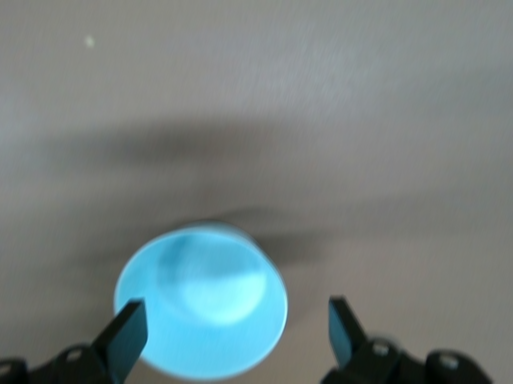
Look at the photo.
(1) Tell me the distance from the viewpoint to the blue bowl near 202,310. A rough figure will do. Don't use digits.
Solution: two hundred sixty-eight millimetres
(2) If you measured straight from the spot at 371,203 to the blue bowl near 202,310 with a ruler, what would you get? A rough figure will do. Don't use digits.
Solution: one hundred sixty-nine millimetres
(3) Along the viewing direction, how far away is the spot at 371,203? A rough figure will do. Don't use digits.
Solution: two hundred fifty millimetres
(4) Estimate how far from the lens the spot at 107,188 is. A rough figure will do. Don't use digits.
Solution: two hundred forty-two millimetres
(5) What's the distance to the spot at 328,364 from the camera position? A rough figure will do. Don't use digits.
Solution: two hundred eighty-nine millimetres
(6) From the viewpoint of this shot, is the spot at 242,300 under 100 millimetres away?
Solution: no
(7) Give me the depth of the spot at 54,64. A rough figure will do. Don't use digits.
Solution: two hundred eighteen millimetres
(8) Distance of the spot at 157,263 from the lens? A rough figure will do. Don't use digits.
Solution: two hundred fifty-two millimetres
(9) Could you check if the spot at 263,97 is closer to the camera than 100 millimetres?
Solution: no
